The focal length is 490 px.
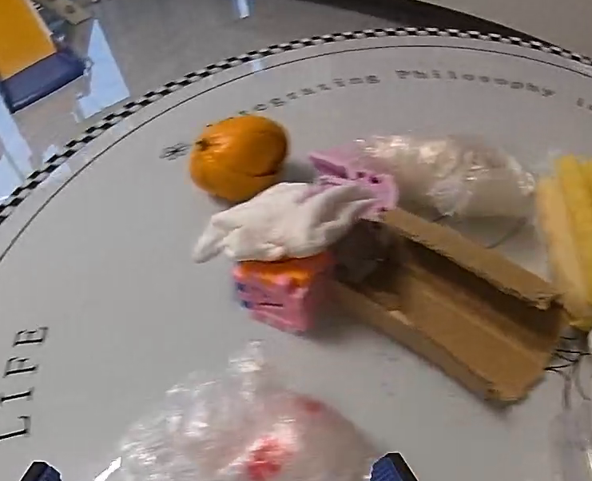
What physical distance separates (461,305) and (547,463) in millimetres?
89

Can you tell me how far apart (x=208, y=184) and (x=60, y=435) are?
17.3cm

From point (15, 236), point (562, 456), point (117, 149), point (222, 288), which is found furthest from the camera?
point (117, 149)

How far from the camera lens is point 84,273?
29.7 centimetres

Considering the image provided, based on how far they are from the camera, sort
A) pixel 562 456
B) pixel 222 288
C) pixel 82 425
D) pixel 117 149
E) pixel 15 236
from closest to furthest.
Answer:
pixel 562 456, pixel 82 425, pixel 222 288, pixel 15 236, pixel 117 149

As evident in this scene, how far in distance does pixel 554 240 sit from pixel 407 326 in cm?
9.1

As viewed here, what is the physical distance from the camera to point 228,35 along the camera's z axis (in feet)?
5.843

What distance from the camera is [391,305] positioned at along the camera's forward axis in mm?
245

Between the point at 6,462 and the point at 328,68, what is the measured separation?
423mm

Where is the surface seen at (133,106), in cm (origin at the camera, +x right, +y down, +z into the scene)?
(-15.8, -14.1, 46.7)

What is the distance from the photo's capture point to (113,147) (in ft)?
1.354

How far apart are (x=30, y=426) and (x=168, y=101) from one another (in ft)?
1.101

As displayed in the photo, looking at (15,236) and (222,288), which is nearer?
(222,288)

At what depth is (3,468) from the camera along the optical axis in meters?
0.199

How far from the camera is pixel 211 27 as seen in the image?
190.3cm

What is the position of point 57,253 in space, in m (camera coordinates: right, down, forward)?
(-0.166, 0.005, 0.317)

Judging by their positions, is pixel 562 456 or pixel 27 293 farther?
pixel 27 293

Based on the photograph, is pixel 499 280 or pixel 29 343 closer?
pixel 499 280

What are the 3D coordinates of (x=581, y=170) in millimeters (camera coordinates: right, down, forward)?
(152, -44, 229)

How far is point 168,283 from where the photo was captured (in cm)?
27.9

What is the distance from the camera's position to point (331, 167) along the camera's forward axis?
0.279m

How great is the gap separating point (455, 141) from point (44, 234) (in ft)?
0.952

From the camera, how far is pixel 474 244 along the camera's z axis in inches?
8.89
